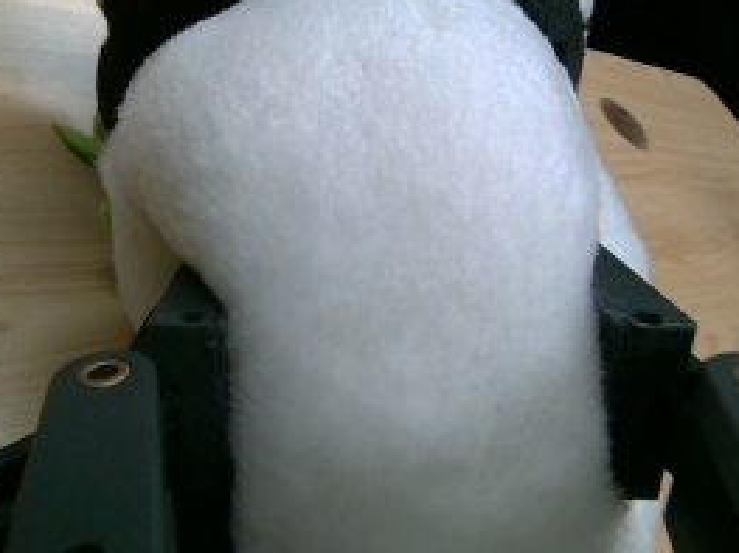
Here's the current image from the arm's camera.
**Question:** please estimate depth for the spot at [220, 487]
A: 8 centimeters
B: 17 centimeters
**Answer:** A

**Question:** Where along the depth axis is the spot at [324, 85], counting from the camera?
A: 7 centimeters
B: 3 centimeters
C: 5 centimeters
D: 2 centimeters
**Answer:** A

**Question:** Find the depth of the spot at [4, 82].
A: 76 centimeters
B: 9 centimeters
C: 37 centimeters
D: 18 centimeters
**Answer:** D

**Question:** Depth of the spot at [498, 80] from the viewer?
A: 8 centimeters
B: 11 centimeters
**Answer:** A

